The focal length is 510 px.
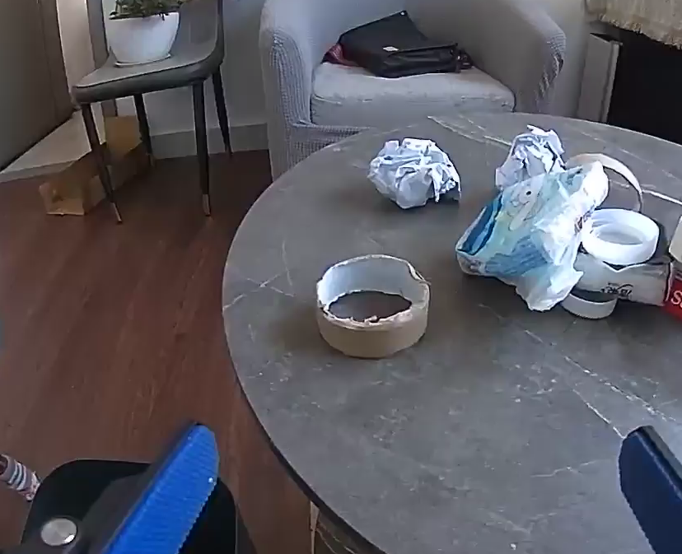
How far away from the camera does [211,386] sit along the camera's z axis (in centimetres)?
89.4

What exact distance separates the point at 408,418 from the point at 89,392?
89.5 centimetres

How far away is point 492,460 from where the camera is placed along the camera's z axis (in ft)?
0.539

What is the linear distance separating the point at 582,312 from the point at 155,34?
1.389 metres

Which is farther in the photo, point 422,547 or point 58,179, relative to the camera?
point 58,179

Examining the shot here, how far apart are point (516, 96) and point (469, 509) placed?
113.9 cm

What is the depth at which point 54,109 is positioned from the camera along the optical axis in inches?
92.95

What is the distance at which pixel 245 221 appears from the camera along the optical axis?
31.2 cm

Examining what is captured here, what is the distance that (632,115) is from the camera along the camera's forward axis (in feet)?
4.580

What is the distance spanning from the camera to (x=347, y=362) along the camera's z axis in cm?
20.9

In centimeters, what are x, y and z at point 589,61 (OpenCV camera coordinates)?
(82.8, -75.5, 147.4)

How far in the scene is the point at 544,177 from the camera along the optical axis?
22.5cm

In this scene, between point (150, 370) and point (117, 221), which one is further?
point (117, 221)

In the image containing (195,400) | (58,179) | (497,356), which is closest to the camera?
(497,356)

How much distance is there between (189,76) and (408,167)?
110.4 centimetres

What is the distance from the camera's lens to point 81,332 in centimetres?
103.6

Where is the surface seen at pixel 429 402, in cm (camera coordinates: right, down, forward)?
(3.3, 4.9, 18.9)
